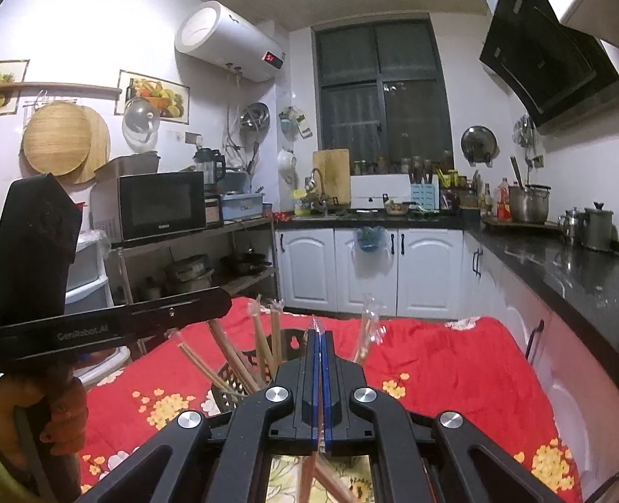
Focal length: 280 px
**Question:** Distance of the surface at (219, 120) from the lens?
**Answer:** Around 1.87 meters.

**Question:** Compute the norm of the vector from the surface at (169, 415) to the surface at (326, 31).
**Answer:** Around 3.13 meters.

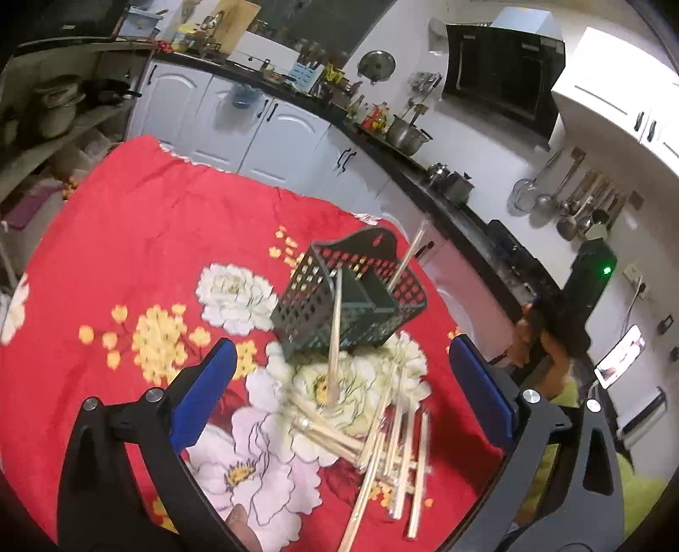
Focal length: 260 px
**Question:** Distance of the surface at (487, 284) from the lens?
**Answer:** Around 0.58 meters.

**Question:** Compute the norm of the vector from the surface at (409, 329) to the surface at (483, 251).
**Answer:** Around 0.38 meters.

